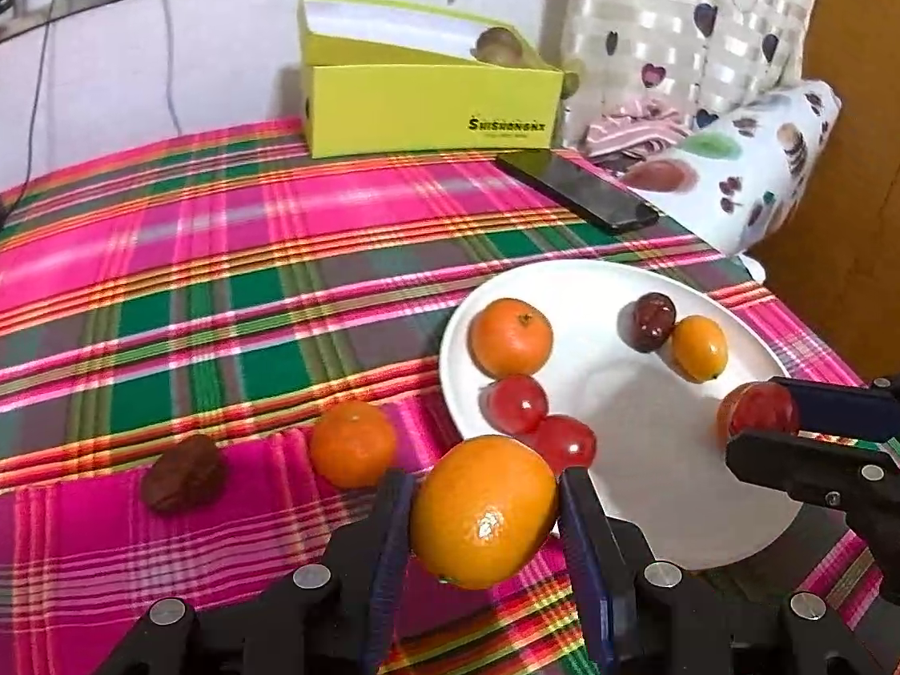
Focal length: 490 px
[request] A rangefinder aimed at the orange at (x=483, y=515) accidentally measured the dark brown fruit at (x=189, y=475) instead. Is the resulting reading for the orange at (x=483, y=515) too low or too high?
A: too high
B: too low
[reply] A
[request] If a bug swapped left and right in a detector, which object would it wrongly call the right one, the orange at (x=483, y=515) or the dark brown fruit at (x=189, y=475)?
A: the orange
B: the dark brown fruit
[reply] B
[request] If the dark brown fruit at (x=189, y=475) were knocked directly away from the orange at (x=483, y=515), would it slide toward the right or left edge of the picture?
A: right
B: left
[reply] B
[request] If a slot were just wide enough for the yellow box at (x=394, y=74) to pass through, could the orange at (x=483, y=515) pass through it too?
A: yes
B: no
[reply] A
